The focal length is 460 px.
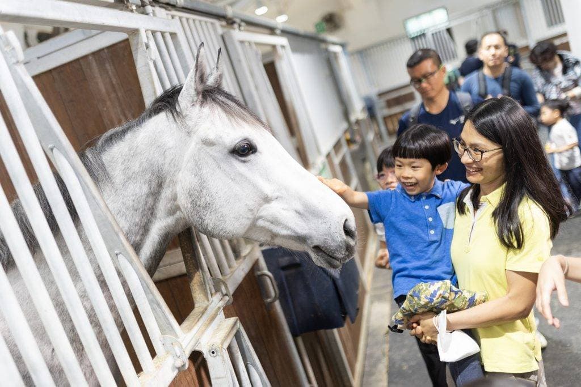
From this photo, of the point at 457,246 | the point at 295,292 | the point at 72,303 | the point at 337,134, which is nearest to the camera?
the point at 72,303

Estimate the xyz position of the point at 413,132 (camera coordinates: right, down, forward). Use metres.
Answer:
(0.51, -0.25, 1.88)

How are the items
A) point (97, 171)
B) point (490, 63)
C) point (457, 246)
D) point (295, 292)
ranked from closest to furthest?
point (97, 171) < point (457, 246) < point (295, 292) < point (490, 63)

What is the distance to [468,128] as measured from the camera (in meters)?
1.55

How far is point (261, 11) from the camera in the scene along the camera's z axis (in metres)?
7.46

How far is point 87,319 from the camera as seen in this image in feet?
3.40

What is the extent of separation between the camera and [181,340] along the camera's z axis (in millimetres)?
1231

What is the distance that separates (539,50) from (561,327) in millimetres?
2790

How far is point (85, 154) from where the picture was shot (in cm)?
132

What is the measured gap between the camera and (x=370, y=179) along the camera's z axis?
7.08 metres

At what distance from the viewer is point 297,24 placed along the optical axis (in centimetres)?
1080

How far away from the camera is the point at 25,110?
1.04 metres

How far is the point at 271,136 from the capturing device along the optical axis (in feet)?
4.70

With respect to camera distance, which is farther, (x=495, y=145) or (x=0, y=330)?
(x=495, y=145)

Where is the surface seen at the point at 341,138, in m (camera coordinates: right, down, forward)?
(0.63, -0.67, 5.58)

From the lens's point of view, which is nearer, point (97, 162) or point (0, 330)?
point (0, 330)

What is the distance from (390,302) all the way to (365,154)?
11.0 ft

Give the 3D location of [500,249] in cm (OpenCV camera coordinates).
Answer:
(68, 18, 148)

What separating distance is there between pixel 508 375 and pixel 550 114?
11.3 ft

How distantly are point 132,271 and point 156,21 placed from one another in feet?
3.24

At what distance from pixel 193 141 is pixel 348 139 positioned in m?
5.15

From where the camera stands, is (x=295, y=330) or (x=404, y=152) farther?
(x=295, y=330)

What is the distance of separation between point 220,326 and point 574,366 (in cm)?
218
